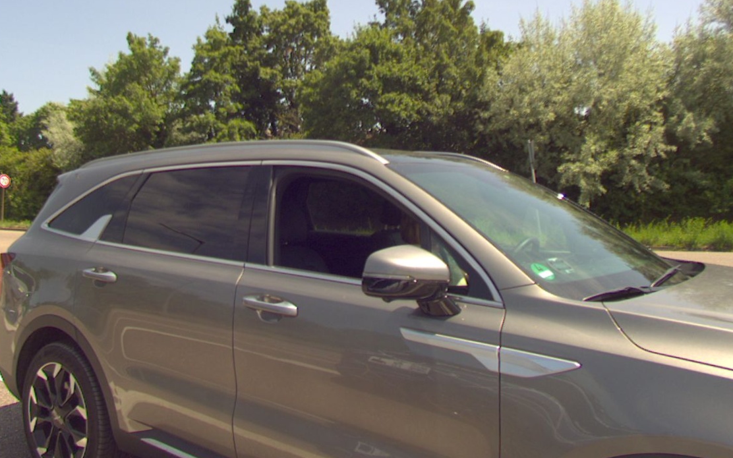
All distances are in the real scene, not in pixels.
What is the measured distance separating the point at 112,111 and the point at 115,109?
259 cm

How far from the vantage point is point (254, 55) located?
99.3ft

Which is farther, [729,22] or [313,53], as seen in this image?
[313,53]

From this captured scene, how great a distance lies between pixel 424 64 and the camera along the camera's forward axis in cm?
2401

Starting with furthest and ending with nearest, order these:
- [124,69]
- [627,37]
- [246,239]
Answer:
[124,69], [627,37], [246,239]

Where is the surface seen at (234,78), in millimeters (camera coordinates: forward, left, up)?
(30176, 6217, 6923)

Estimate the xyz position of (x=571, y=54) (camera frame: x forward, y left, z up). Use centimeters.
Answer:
(2153, -638, 539)

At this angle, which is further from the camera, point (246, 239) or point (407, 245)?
point (246, 239)

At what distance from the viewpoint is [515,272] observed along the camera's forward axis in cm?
364

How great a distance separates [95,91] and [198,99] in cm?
563

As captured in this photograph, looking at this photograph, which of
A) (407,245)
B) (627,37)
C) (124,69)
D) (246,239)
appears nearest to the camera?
(407,245)

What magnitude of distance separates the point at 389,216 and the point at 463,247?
0.41m

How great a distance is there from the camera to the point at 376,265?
13.3 feet

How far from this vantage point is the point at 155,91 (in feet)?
101

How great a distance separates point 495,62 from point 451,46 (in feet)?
5.75

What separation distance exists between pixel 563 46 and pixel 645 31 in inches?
102

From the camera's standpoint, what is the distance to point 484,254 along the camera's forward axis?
3.59 metres

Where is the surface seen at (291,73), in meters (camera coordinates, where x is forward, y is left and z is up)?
(30.35, 3.55, 7.09)

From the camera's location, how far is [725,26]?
930 inches

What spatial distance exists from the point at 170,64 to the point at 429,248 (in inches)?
1127

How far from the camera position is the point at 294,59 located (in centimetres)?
3016

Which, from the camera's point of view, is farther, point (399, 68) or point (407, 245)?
point (399, 68)

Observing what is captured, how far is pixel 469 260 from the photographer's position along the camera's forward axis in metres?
3.44
